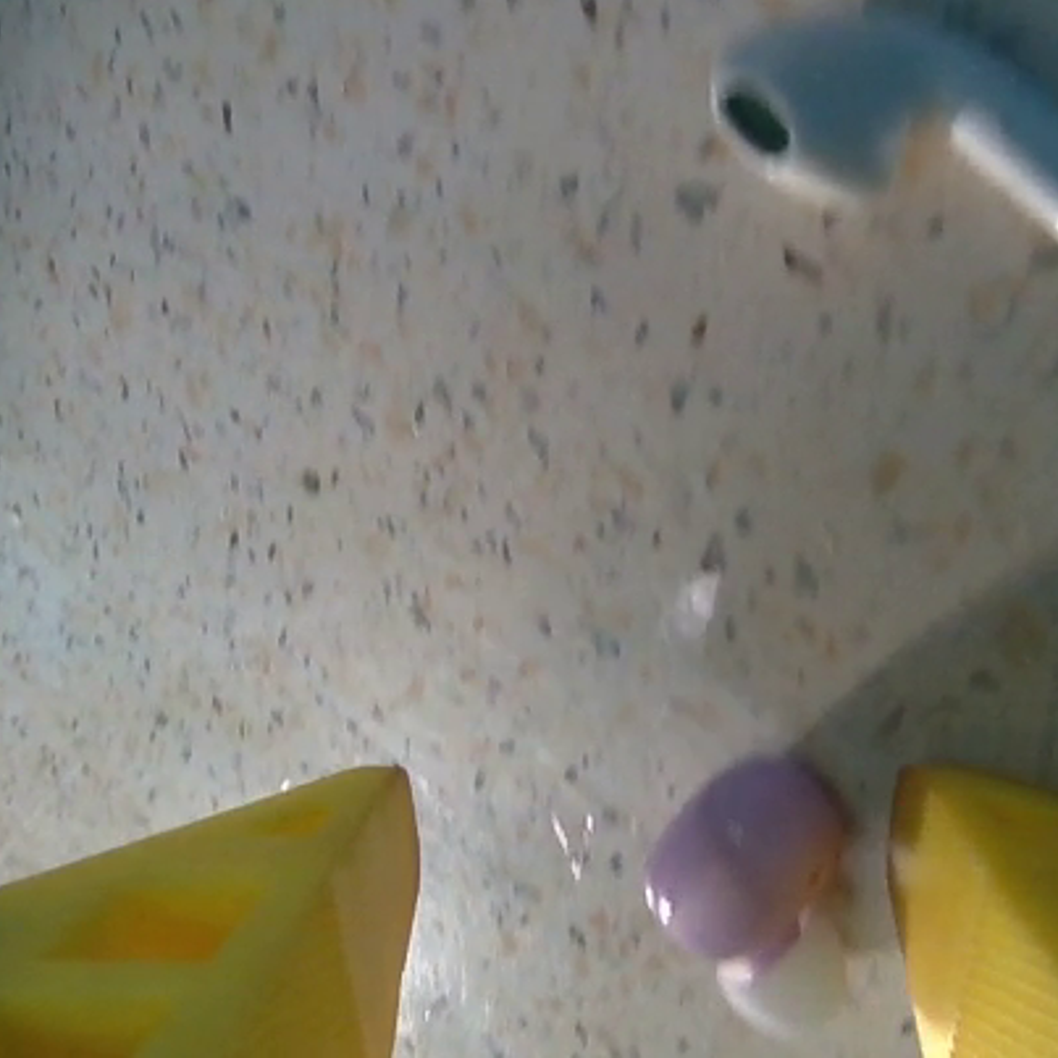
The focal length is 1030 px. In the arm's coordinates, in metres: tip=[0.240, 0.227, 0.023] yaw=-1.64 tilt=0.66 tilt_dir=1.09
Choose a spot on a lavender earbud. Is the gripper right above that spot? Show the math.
Lavender earbud: at (744, 857)
Where the gripper would land: (711, 771)
Offset right in the picture ~ 0.005 m
Offset up in the picture ~ -0.005 m
Picture right, in the arm's axes = (cos(yaw), sin(yaw)) = (cos(-1.64), sin(-1.64)) = (-0.069, -0.998)
Picture up, in the arm's axes = (-sin(yaw), cos(yaw)) = (0.998, -0.069)
Move = offset right * picture right + offset up * picture up = 0.005 * (-0.069, -0.998) + (-0.005) * (0.998, -0.069) = (-0.005, -0.005) m
Goal = tip + move = (0.240, 0.227) + (-0.005, -0.005) = (0.235, 0.222) m
Distance to move = sqrt((-0.005)**2 + (-0.005)**2) = 0.007 m
Lined up (within 0.02 m)? 0.007 < 0.02, so yes
